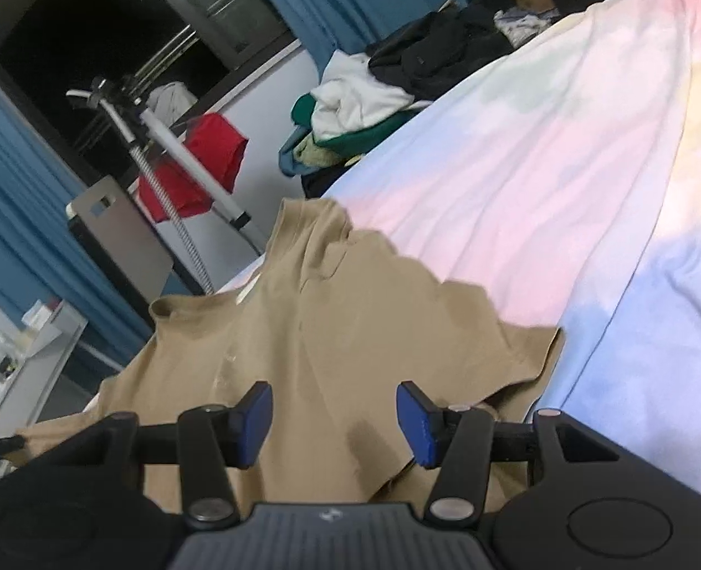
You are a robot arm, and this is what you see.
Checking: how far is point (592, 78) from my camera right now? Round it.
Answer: 32 centimetres.
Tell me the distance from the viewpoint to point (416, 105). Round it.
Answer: 98 centimetres.
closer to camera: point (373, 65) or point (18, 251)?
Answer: Point (373, 65).
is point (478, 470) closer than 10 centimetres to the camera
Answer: Yes.
